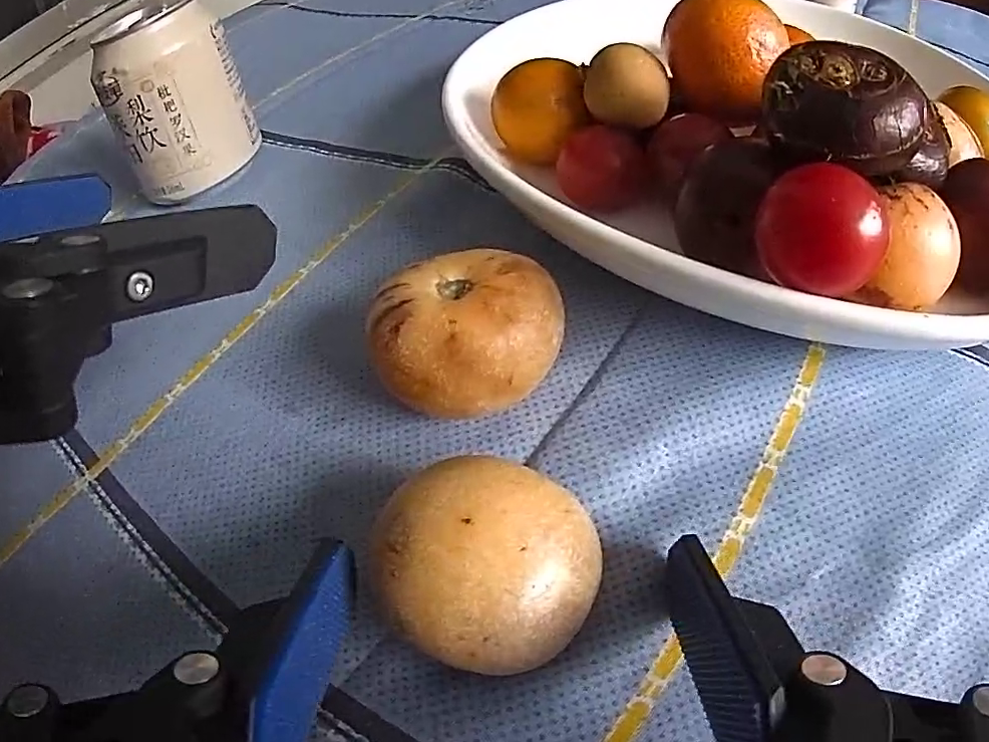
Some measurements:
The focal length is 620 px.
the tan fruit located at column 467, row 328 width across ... 4 centimetres
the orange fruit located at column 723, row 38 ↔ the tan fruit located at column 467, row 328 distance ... 12 centimetres
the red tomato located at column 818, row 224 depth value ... 11 centimetres
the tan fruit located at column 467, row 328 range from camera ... 13 centimetres
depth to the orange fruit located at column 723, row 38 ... 15 centimetres
